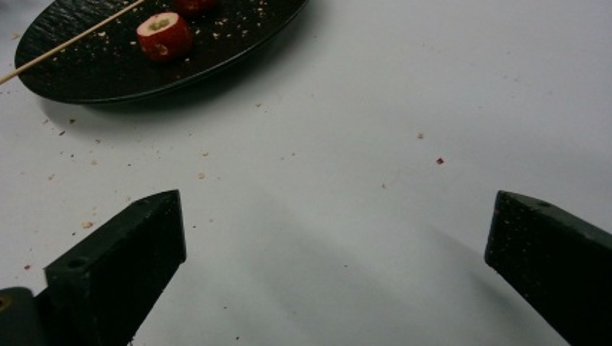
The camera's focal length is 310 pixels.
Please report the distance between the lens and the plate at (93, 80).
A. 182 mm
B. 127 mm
A
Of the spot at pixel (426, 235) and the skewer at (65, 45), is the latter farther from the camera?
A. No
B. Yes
B
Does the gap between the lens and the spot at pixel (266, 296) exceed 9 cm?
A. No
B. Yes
B
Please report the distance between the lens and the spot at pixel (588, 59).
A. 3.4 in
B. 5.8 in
B
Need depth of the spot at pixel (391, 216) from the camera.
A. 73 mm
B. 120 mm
B
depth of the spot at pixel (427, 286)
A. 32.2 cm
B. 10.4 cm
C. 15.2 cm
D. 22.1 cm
B
